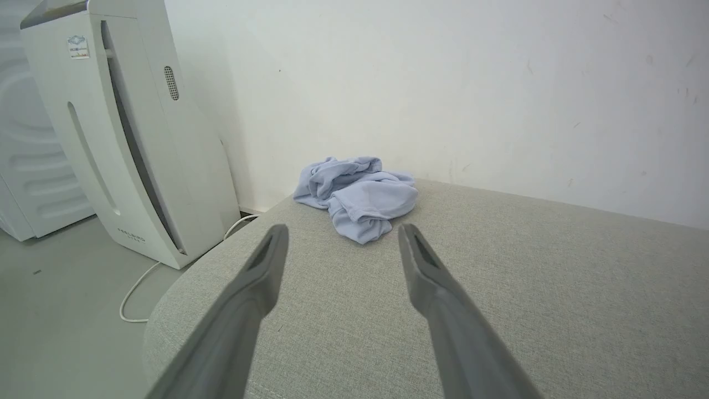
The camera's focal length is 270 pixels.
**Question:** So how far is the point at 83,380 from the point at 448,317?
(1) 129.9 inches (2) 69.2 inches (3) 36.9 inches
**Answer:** 3

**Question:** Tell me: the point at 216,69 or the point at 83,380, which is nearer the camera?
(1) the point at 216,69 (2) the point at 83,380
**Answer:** 2

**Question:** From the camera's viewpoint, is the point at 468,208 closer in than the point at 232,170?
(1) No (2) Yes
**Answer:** 2

